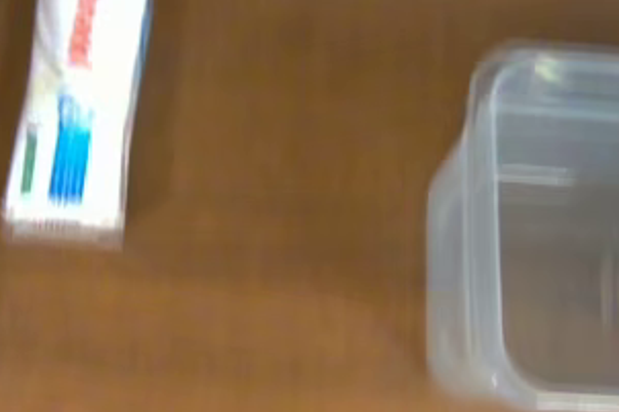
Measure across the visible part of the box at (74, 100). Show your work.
Real span ~ 4.6 cm
Edges: (27, 95), (133, 108)
Span in pixels = sqrt((133 - 27)**2 + (108 - 95)**2) = 107 px
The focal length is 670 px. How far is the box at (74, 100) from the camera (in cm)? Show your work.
Depth = focal length * real span / span in pixels = 670 * 4.6 / 107 = 28.8 cm
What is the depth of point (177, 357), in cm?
30.6
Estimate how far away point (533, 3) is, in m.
0.379
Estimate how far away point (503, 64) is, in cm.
24.6
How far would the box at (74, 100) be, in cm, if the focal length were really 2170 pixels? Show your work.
Depth = focal length * real span / span in pixels = 2170 * 4.6 / 107 = 93.3 cm
